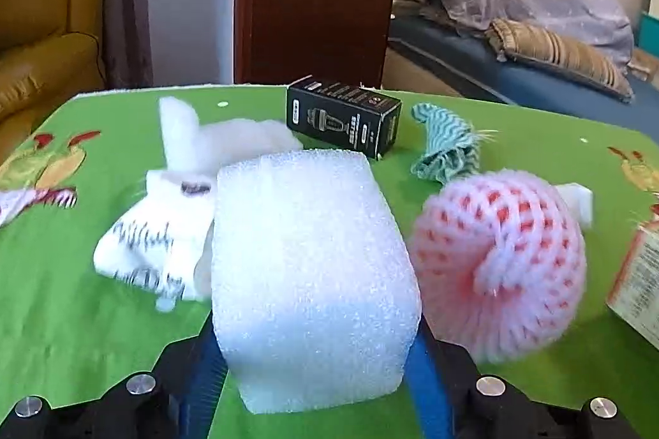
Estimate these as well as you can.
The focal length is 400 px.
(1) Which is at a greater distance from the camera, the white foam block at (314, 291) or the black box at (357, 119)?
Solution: the black box
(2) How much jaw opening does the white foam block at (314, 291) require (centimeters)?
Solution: 5 cm
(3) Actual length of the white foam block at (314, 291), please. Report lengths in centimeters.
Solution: 8 cm
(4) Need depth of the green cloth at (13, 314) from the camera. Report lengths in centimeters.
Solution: 16 cm
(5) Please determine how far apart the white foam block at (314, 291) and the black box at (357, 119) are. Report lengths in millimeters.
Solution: 218 mm
